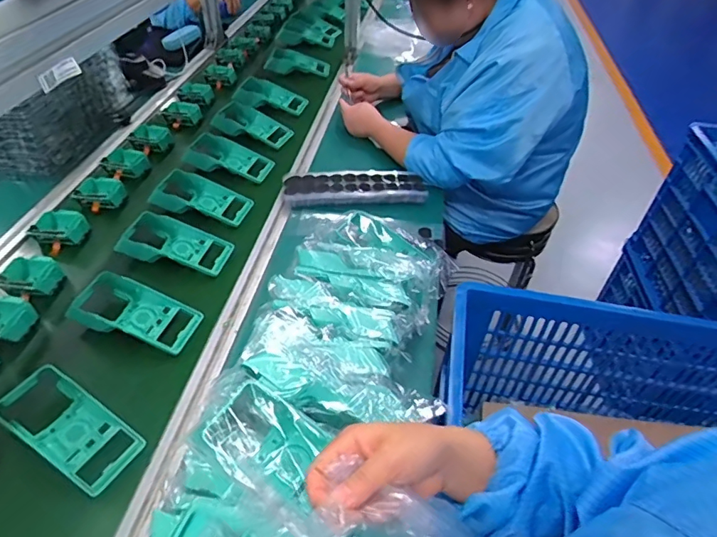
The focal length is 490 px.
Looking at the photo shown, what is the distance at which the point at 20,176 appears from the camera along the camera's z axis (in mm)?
1014

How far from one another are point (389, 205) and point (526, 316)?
359 millimetres

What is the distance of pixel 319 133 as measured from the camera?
119.4 cm

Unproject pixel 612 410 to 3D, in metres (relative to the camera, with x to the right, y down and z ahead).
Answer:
(0.493, 0.276, 0.941)

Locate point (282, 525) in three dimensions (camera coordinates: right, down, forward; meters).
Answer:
(-0.073, 0.249, 0.469)

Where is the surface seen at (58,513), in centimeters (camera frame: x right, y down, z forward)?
(-39.5, 32.4, 64.1)

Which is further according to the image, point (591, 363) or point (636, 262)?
point (636, 262)

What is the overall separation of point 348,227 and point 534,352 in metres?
0.41

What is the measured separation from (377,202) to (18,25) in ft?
2.39

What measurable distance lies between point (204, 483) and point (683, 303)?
144.0 cm

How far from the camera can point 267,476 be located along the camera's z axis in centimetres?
48.1

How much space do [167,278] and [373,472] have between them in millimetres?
614

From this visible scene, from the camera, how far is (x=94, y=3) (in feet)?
1.29

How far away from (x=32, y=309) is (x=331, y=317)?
1.516 feet

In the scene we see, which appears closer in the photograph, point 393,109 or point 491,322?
point 491,322

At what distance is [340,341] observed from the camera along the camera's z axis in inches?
25.31

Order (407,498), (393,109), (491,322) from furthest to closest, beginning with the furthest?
1. (393,109)
2. (491,322)
3. (407,498)

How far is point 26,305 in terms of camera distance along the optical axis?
28.95 inches

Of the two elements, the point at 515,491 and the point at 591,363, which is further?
the point at 591,363

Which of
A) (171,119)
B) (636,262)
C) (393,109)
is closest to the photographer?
(171,119)

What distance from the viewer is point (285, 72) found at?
1.46m

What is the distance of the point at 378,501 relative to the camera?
1.139 ft

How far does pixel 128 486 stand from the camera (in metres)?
0.68
